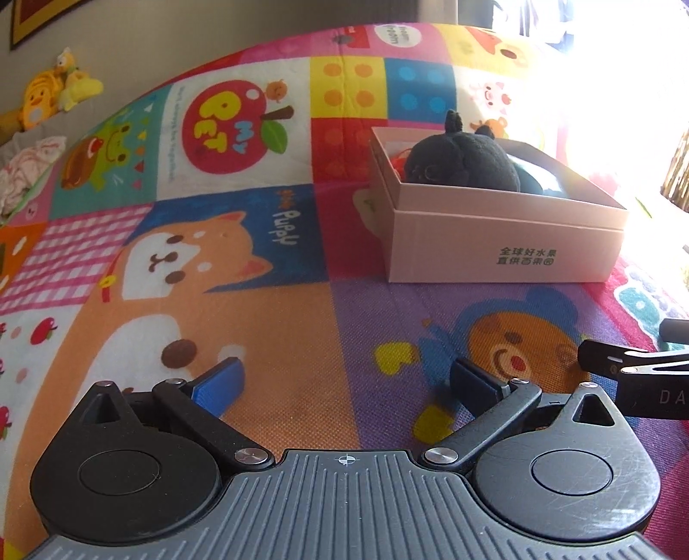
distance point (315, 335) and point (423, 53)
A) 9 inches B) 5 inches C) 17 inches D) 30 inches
C)
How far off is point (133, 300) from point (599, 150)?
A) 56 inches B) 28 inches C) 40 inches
B)
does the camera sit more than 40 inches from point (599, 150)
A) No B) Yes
A)
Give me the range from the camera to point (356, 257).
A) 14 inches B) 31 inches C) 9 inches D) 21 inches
C)
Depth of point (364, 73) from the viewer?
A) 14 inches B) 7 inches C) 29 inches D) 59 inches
A)
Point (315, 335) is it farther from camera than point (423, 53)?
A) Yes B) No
B)
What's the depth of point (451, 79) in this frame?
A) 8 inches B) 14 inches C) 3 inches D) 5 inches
B)
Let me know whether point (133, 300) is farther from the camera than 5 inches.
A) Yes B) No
A)
